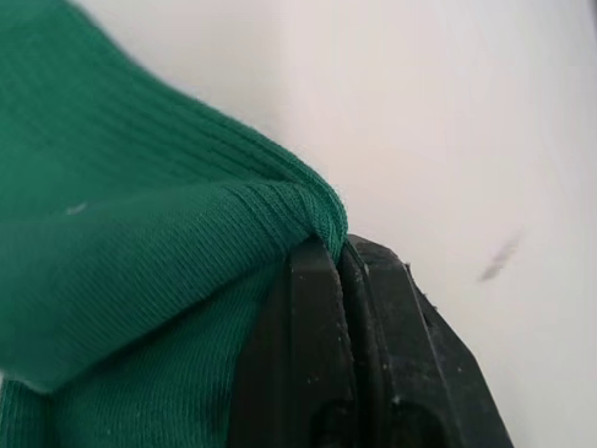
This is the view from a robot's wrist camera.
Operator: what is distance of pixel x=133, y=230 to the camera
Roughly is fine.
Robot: 9 cm
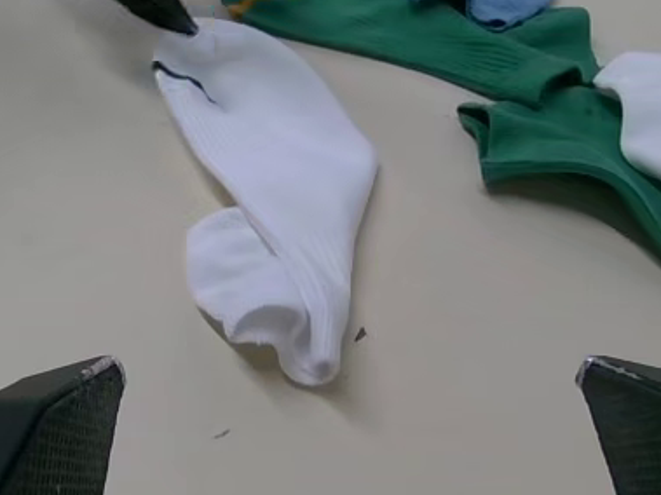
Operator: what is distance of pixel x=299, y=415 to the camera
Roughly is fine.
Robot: 22 cm
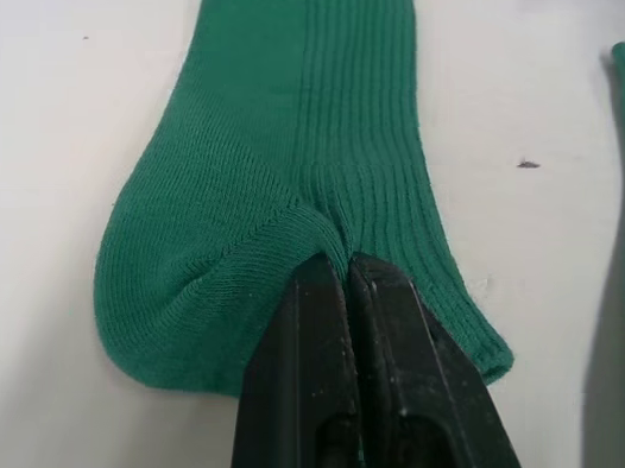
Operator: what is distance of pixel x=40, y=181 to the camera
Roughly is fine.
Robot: 12 cm
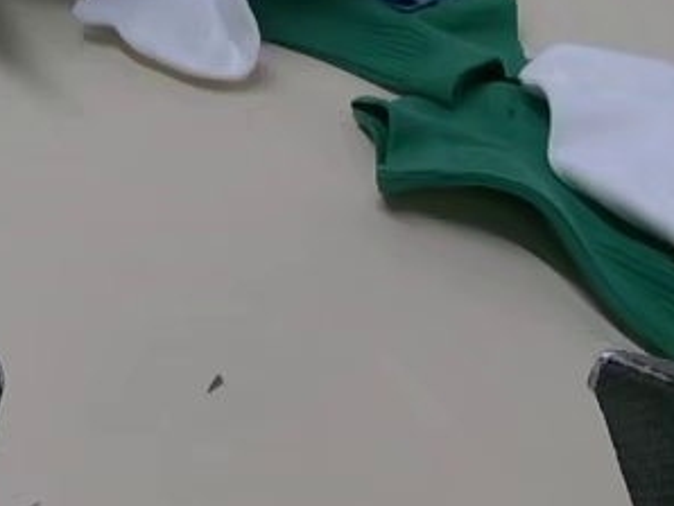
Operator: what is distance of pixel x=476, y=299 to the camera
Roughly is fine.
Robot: 29 cm
